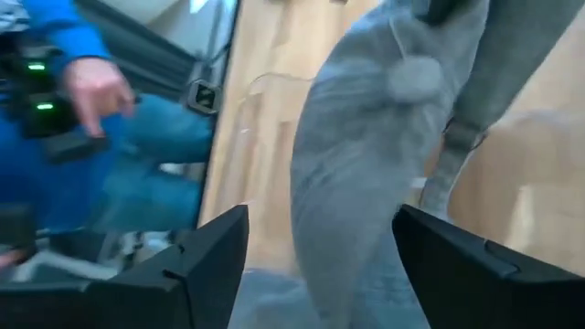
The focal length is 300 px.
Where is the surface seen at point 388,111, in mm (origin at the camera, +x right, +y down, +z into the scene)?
(29, -17, 96)

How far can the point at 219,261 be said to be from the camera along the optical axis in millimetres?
75

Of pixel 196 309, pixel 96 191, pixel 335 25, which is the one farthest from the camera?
pixel 96 191

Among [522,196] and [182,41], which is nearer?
[522,196]

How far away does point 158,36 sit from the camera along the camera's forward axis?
2201mm

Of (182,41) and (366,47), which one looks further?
(182,41)

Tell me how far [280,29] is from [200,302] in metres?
0.454

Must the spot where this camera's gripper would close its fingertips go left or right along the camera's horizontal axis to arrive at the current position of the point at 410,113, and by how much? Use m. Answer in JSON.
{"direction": "right", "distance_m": 0.025}

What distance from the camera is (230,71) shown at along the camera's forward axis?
1.657 feet

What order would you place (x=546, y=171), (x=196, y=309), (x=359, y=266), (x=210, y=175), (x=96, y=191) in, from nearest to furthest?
(x=196, y=309), (x=359, y=266), (x=546, y=171), (x=210, y=175), (x=96, y=191)

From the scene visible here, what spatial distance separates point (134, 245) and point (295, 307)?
1.600 m

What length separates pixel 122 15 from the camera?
1.986m

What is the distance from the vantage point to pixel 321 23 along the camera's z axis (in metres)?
0.396

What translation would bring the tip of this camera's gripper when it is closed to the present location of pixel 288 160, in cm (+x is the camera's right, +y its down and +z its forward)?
(-2.3, -2.4, 26.0)

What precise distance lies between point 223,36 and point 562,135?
101.93 inches

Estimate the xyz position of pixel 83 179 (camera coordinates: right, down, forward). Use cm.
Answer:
(-47.8, 3.2, 65.1)

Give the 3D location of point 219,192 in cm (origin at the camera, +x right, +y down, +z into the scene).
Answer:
(-11.6, 4.1, 43.9)

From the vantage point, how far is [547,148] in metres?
0.213

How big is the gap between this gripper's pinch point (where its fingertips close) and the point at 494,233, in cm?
17.9

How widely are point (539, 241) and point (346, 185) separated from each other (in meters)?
0.189

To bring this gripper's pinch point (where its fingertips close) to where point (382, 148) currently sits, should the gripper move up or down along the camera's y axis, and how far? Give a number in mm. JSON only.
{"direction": "up", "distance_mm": 24}

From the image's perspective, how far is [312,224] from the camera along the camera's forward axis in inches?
4.10

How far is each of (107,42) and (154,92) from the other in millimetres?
449

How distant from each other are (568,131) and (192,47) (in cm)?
300.5

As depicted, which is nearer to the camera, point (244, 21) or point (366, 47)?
point (366, 47)

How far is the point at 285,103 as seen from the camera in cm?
39.9

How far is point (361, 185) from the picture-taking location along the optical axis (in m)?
0.098
